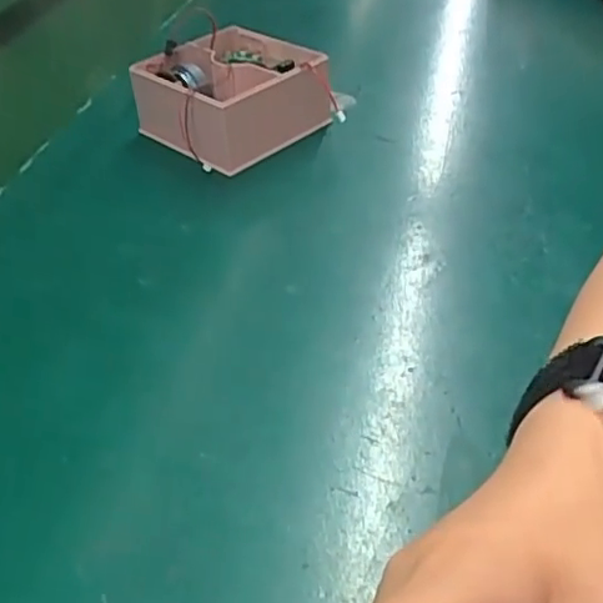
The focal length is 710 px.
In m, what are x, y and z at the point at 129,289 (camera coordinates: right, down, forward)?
(-0.093, -0.007, 0.383)

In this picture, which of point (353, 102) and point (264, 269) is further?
point (353, 102)

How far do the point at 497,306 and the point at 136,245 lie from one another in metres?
0.203

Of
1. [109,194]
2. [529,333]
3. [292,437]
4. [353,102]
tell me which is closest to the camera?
[292,437]

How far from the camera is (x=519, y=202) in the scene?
43.1cm

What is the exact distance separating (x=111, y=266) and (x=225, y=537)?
185mm

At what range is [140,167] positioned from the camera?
483 mm

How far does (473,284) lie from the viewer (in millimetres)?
375

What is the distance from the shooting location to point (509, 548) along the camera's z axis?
188 mm

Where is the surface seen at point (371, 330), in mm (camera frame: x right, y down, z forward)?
(34, 14, 352)

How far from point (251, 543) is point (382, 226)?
21.4 centimetres

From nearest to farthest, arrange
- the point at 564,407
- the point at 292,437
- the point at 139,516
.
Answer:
the point at 564,407 → the point at 139,516 → the point at 292,437

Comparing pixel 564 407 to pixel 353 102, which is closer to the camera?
pixel 564 407

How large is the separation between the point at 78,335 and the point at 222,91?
204 millimetres

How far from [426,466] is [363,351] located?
0.230 feet

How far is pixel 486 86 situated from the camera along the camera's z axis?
56.0 centimetres

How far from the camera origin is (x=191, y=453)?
29.8 centimetres

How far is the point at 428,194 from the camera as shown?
17.15 inches

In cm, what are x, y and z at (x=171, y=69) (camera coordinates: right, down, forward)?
(-8.9, -15.9, 48.5)

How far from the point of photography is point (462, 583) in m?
0.179

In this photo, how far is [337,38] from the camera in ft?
2.967

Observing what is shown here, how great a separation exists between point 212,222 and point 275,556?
223mm
